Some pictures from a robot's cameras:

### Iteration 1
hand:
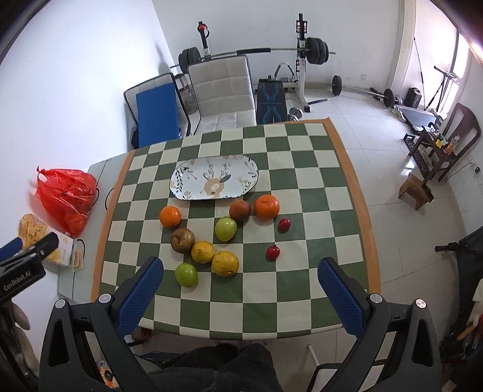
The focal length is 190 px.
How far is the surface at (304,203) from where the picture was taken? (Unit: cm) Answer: ~49.3 centimetres
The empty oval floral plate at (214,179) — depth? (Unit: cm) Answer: ~56.5 centimetres
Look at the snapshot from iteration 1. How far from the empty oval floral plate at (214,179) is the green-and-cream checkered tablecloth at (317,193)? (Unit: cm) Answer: ~30.9 centimetres

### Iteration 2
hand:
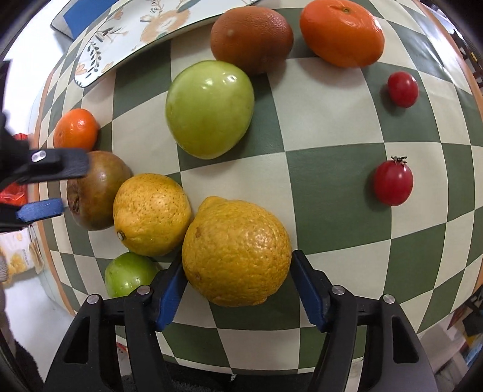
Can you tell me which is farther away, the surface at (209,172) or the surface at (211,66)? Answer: the surface at (209,172)
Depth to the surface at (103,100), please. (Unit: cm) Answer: ~13.7 centimetres
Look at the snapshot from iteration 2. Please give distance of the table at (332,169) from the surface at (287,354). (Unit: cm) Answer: ~16.9 centimetres

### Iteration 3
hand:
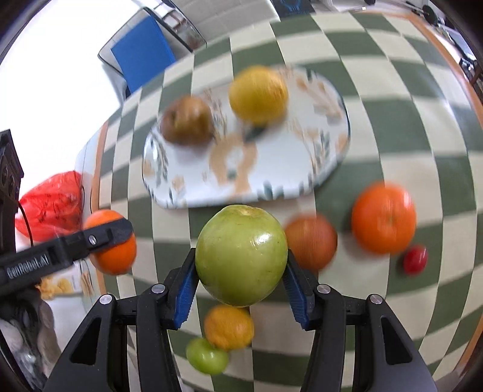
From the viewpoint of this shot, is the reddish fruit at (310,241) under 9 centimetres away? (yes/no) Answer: no
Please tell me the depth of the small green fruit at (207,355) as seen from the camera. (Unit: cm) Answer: ~17.5 centimetres
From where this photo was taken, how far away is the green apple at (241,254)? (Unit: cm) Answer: ~8.3 centimetres

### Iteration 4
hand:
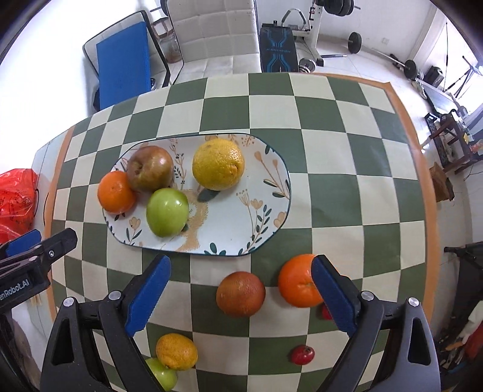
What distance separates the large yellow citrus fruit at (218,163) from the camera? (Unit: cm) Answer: ~19.2 centimetres
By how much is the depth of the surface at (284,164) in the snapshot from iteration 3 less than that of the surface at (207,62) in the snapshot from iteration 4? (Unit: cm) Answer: 54.2 centimetres
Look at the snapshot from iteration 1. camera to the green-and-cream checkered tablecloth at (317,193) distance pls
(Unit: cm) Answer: ~50.2 centimetres
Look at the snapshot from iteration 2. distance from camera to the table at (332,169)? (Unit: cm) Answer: ~10.5 centimetres
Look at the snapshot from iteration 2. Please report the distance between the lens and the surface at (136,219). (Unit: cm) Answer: ~9.2 centimetres
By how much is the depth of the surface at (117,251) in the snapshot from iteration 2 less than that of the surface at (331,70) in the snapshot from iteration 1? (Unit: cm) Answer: 159.9 centimetres
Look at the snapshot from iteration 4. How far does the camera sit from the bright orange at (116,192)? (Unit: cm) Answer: ~21.0 centimetres
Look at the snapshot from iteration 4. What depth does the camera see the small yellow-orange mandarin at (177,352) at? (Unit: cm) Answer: ~16.7 centimetres
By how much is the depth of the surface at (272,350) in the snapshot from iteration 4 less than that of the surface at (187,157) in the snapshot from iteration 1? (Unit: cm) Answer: 44.6 centimetres
